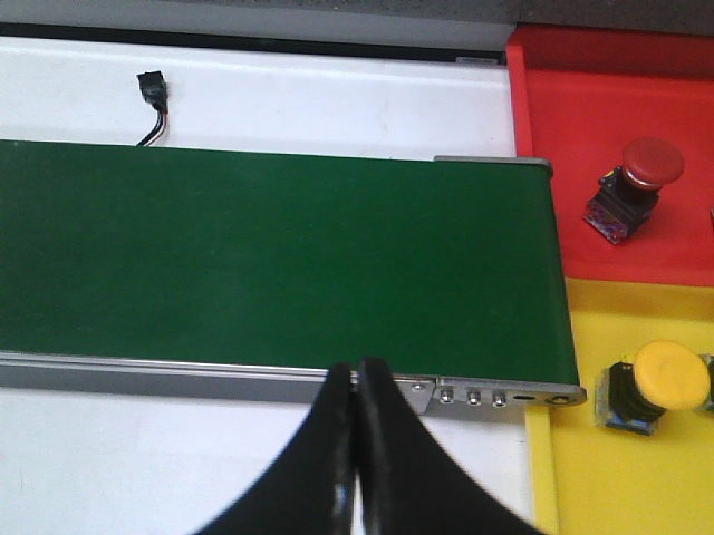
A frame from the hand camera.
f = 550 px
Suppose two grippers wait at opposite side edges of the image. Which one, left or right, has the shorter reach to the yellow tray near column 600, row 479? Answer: right
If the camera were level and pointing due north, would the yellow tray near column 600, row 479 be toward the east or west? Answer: east
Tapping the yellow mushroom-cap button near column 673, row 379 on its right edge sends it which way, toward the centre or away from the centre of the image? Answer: toward the centre
